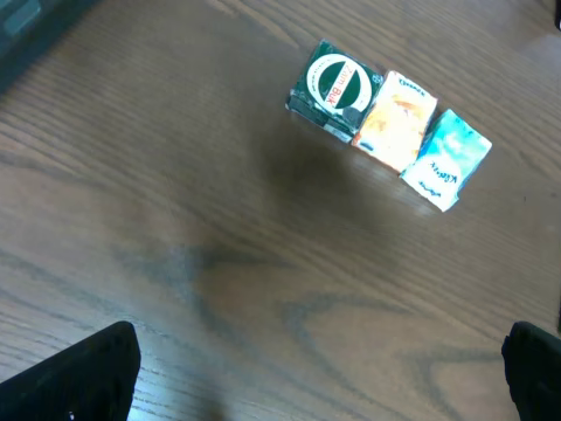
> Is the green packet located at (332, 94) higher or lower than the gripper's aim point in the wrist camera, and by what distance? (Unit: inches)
0.9in up
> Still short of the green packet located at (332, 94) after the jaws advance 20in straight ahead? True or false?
false
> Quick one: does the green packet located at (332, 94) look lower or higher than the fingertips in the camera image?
higher
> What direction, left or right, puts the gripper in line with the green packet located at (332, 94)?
right
